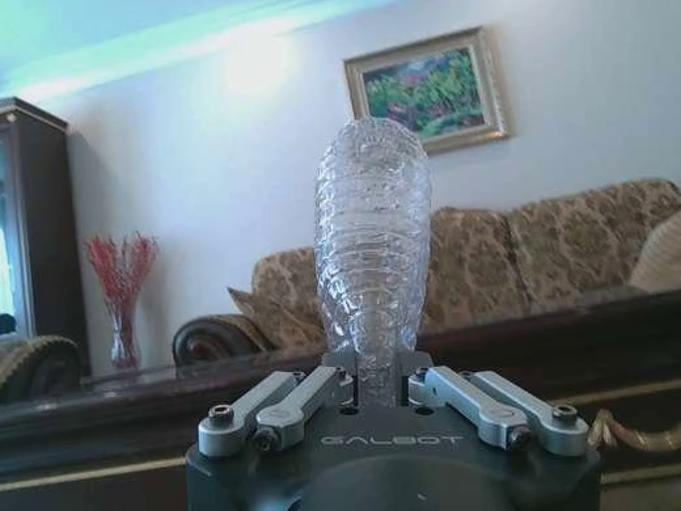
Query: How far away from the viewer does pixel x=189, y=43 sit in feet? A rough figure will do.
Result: Looking through the camera, pixel x=189, y=43 is about 10 feet away.
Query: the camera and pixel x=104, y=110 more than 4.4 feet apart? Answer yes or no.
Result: Yes
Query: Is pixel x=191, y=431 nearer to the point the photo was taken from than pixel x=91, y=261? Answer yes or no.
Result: Yes
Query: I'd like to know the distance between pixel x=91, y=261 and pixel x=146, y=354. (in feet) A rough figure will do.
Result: The actual distance between pixel x=91, y=261 and pixel x=146, y=354 is close to 2 feet.
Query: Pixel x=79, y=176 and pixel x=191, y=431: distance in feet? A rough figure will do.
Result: In the real scene, pixel x=79, y=176 and pixel x=191, y=431 are separated by 10 feet, point to point.
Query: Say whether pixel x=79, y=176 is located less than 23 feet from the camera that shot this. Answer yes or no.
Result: Yes
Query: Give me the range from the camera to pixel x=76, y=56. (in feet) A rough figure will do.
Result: From the viewpoint of this photo, pixel x=76, y=56 is 11 feet away.
